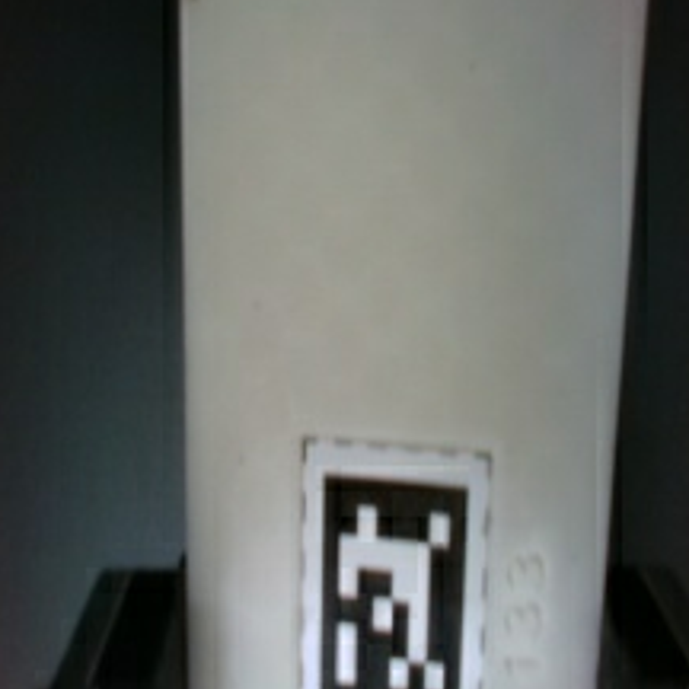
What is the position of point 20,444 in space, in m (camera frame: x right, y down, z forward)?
(-0.067, 0.012, 0.105)

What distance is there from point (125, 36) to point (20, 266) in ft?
0.112

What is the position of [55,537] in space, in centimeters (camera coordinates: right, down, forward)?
(-6.0, 2.3, 10.6)

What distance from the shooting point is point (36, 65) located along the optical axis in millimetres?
97

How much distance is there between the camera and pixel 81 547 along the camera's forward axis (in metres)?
0.106

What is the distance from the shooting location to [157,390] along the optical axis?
102 millimetres

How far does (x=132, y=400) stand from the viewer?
0.337ft

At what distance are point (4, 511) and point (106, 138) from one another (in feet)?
0.164

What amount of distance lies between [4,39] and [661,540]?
0.457 ft

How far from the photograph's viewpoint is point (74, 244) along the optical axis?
0.329 feet

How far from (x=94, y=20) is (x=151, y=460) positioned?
0.162 ft

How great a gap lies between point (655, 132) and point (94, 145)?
0.106 m

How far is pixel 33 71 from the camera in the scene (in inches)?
3.83

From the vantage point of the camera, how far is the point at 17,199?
10.0cm

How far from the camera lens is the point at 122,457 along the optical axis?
104 mm

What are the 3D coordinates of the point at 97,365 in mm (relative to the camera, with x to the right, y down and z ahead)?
(-50, 2, 103)

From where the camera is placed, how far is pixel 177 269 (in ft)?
0.327

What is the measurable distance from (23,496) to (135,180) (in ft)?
0.147
